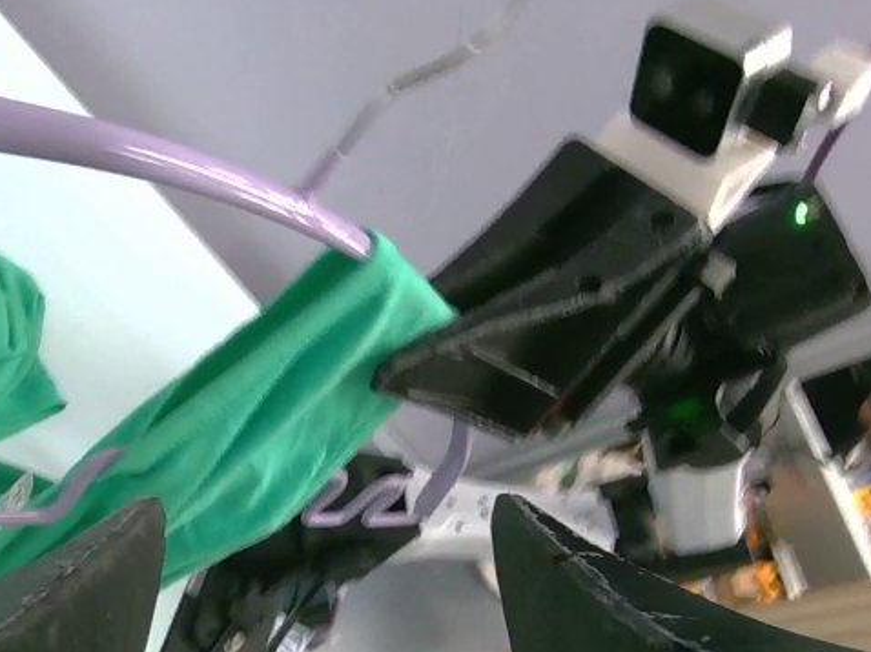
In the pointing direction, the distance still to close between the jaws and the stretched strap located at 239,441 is 51 mm.
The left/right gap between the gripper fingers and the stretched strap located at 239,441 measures 26 mm to the left.
